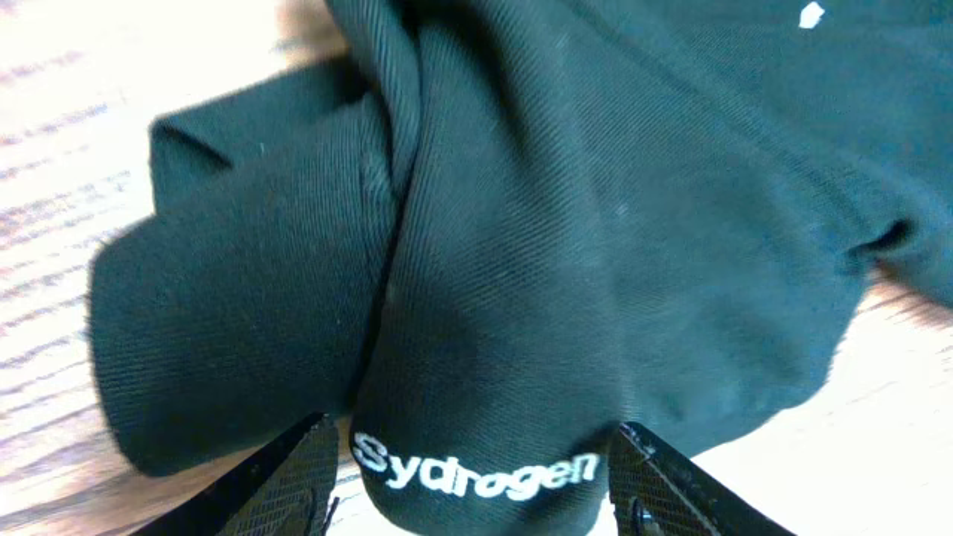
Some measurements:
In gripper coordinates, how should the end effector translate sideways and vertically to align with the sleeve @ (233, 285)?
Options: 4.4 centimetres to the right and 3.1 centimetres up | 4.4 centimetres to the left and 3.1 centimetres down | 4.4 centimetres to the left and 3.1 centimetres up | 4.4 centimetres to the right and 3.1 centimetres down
4.4 centimetres to the left and 3.1 centimetres up
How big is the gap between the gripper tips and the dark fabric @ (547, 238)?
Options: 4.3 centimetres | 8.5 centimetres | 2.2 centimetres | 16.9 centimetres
4.3 centimetres
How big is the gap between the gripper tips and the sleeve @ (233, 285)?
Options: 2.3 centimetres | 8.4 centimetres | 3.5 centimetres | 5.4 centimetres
5.4 centimetres
